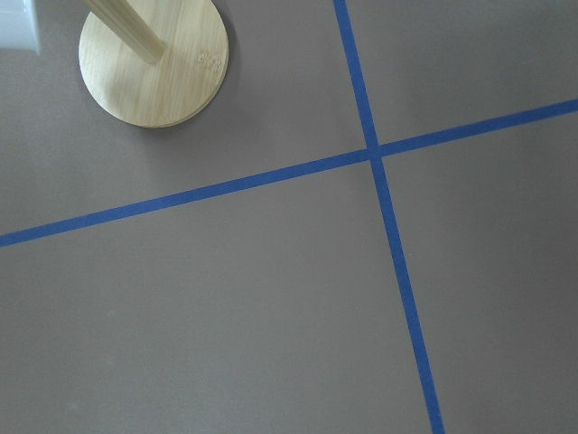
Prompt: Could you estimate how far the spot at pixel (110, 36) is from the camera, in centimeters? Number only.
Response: 35.0

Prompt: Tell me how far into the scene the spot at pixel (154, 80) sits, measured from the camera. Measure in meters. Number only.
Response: 0.347

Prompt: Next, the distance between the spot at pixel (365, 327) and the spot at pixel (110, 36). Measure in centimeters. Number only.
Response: 32.2

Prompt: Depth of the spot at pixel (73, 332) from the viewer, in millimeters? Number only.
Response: 364

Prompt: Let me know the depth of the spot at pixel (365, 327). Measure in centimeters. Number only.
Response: 34.9

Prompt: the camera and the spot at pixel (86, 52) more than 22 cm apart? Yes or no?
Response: Yes.

